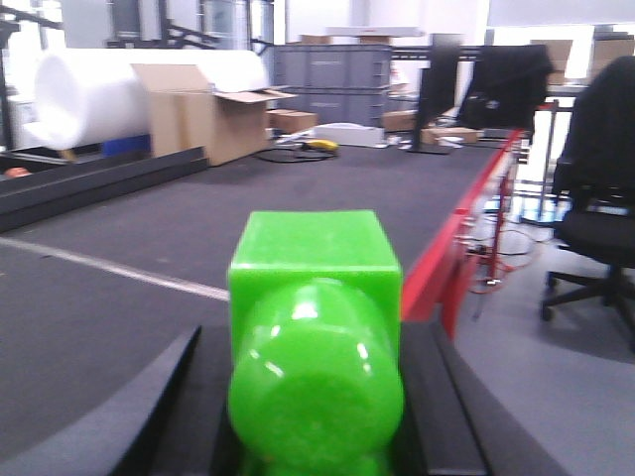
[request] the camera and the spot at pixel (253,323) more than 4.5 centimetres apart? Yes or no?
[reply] yes
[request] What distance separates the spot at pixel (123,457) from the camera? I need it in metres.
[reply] 0.070 metres
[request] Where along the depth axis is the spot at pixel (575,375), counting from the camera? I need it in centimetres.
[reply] 198.2 centimetres
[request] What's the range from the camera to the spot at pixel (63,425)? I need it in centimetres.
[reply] 49.9 centimetres
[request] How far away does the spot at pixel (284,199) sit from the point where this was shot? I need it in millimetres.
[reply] 1375 millimetres
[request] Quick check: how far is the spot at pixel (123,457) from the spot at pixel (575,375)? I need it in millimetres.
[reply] 2295 millimetres
